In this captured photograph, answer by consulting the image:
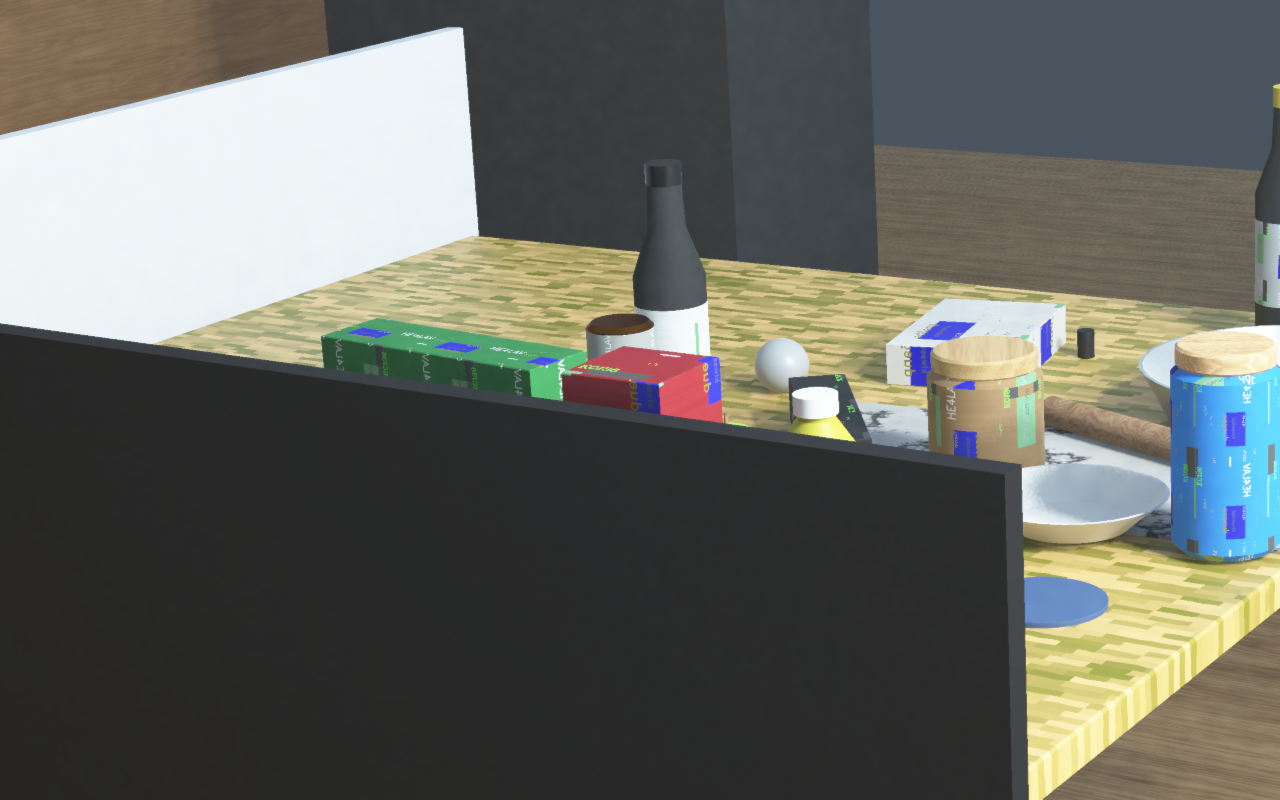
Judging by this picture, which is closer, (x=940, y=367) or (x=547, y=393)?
(x=547, y=393)

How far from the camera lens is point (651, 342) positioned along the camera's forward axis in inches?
83.06

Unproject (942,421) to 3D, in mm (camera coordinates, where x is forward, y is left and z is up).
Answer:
(2066, -228, -16)

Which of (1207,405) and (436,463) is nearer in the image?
(436,463)

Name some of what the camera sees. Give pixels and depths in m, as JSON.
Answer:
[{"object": "jar", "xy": [1225, 445], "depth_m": 1.869}]

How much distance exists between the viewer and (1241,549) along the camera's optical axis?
74.37 inches

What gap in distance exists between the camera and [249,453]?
6.029 feet

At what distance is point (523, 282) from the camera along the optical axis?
284.3 centimetres

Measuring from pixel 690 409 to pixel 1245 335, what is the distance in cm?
43.3

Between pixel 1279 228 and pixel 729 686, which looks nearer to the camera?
pixel 729 686

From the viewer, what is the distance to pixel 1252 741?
11.314 ft

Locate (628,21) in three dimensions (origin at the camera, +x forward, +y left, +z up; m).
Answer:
(4.303, 0.018, 0.594)

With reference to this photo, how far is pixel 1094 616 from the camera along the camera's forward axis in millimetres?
1814

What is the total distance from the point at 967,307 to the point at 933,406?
0.426 m

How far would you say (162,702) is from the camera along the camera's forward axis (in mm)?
1955

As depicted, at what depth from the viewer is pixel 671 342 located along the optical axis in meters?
2.222

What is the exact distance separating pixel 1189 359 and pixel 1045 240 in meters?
4.365

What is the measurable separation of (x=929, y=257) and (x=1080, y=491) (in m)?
4.090
